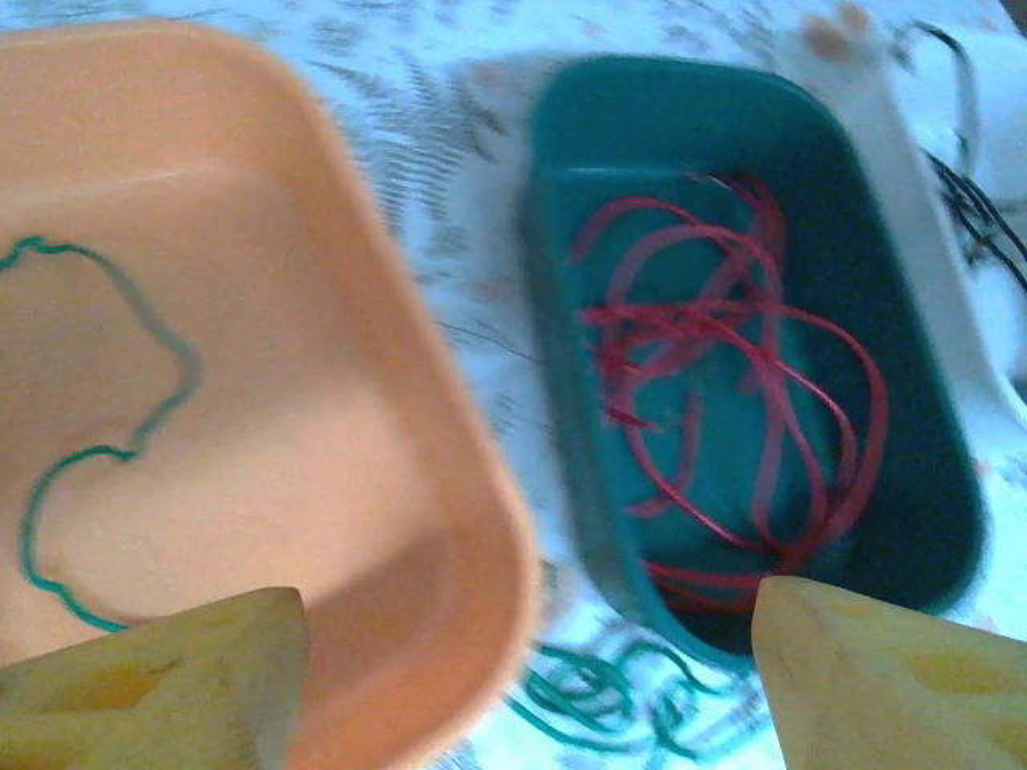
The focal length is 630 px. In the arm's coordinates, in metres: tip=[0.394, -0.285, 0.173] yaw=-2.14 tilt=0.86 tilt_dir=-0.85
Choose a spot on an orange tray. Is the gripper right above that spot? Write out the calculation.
Orange tray: at (329, 466)
Spot straight below the gripper: (403, 620)
Offset right in the picture ≈ -0.031 m
Offset up in the picture ≈ 0.056 m
Picture right, in the arm's axes = (cos(yaw), sin(yaw)) = (cos(-2.14), sin(-2.14)) = (-0.539, -0.842)
Picture up, in the arm's axes = (-sin(yaw), cos(yaw)) = (0.842, -0.539)
Move = offset right × picture right + offset up × picture up = -0.031 × (-0.539, -0.842) + 0.056 × (0.842, -0.539) = (0.064, -0.004) m
Target = tip + move = (0.394, -0.285) + (0.064, -0.004) = (0.458, -0.289) m
Length of the move = √(0.064² + (-0.004)²) = 0.064 m
Lined up (within 0.02 m)? 0.064 ≥ 0.02, so no
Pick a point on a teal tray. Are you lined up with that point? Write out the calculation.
Teal tray: at (626, 127)
Spot straight below the gripper: (403, 620)
Offset right in the picture ≈ 0.088 m
Offset up in the picture ≈ 0.217 m
Picture right, in the arm's axes = (cos(yaw), sin(yaw)) = (cos(-2.14), sin(-2.14)) = (-0.539, -0.842)
Picture up, in the arm's axes = (-sin(yaw), cos(yaw)) = (0.842, -0.539)
Move = offset right × picture right + offset up × picture up = 0.088 × (-0.539, -0.842) + 0.217 × (0.842, -0.539) = (0.135, -0.191) m
Target = tip + move = (0.394, -0.285) + (0.135, -0.191) = (0.529, -0.476) m
Length of the move = √(0.135² + (-0.191)²) = 0.234 m
Lined up (within 0.02 m)? 0.234 ≥ 0.02, so no
